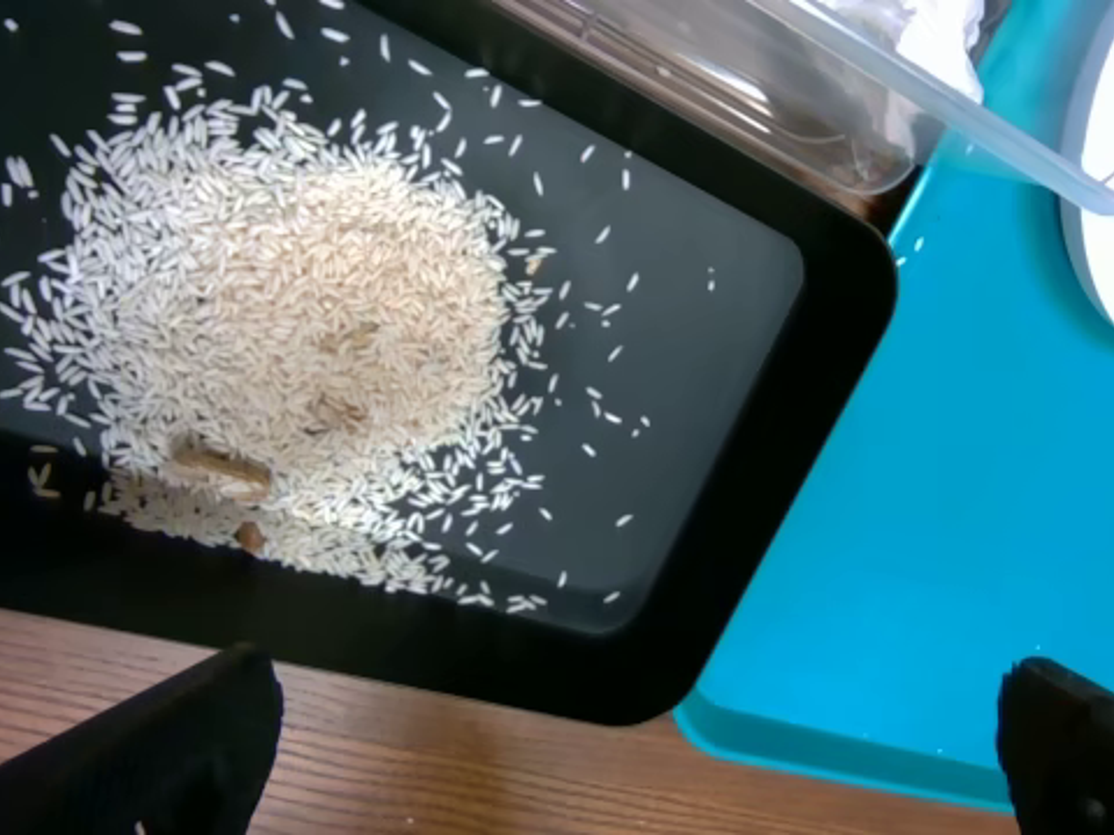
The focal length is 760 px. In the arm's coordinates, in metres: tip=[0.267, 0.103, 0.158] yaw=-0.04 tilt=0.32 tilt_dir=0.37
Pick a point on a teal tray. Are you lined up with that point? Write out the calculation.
Teal tray: pixel (1061, 490)
Where the gripper would land: (493, 363)
Gap right in the picture ~ 0.252 m
Gap up in the picture ~ -0.077 m
Picture right, in the arm's axes = (cos(yaw), sin(yaw)) = (cos(-0.04), sin(-0.04)) = (0.999, -0.040)
Picture up, in the arm's axes = (-sin(yaw), cos(yaw)) = (0.040, 0.999)
Move = gap right * picture right + gap up * picture up = 0.252 * (0.999, -0.040) + (-0.077) * (0.040, 0.999) = (0.249, -0.087) m
New position = tip + move = (0.267, 0.103) + (0.249, -0.087) = (0.516, 0.016) m
Length of the move = sqrt(0.249**2 + (-0.087)**2) = 0.264 m
Lined up (within 0.02 m)? 0.264 >= 0.02, so no
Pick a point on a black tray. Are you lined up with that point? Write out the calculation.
Black tray: pixel (597, 662)
Where the gripper would land: (493, 363)
Gap right in the picture ~ 0.032 m
Gap up in the picture ~ -0.118 m
Picture right, in the arm's axes = (cos(yaw), sin(yaw)) = (cos(-0.04), sin(-0.04)) = (0.999, -0.040)
Picture up, in the arm's axes = (-sin(yaw), cos(yaw)) = (0.040, 0.999)
Move = gap right * picture right + gap up * picture up = 0.032 * (0.999, -0.040) + (-0.118) * (0.040, 0.999) = (0.027, -0.119) m
New position = tip + move = (0.267, 0.103) + (0.027, -0.119) = (0.294, -0.016) m
Length of the move = sqrt(0.027**2 + (-0.119)**2) = 0.122 m
Lined up (within 0.02 m)? 0.122 >= 0.02, so no
